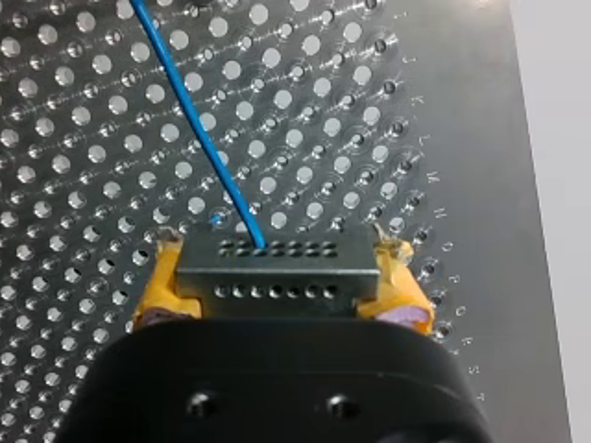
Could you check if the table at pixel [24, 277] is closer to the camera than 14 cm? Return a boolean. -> false
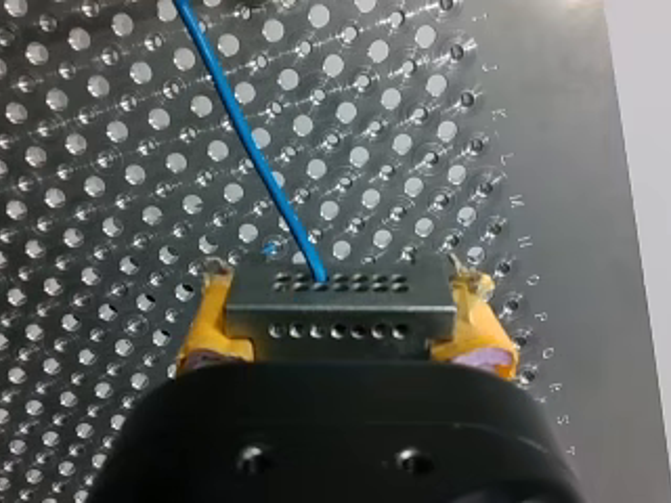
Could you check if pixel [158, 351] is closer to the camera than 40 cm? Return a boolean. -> true
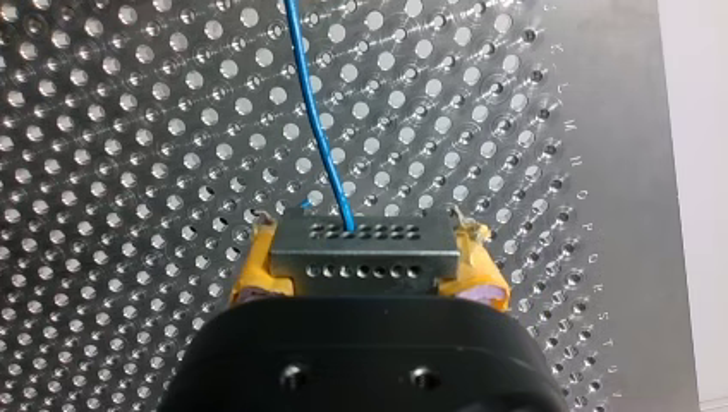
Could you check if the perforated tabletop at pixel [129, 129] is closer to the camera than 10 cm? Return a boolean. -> false
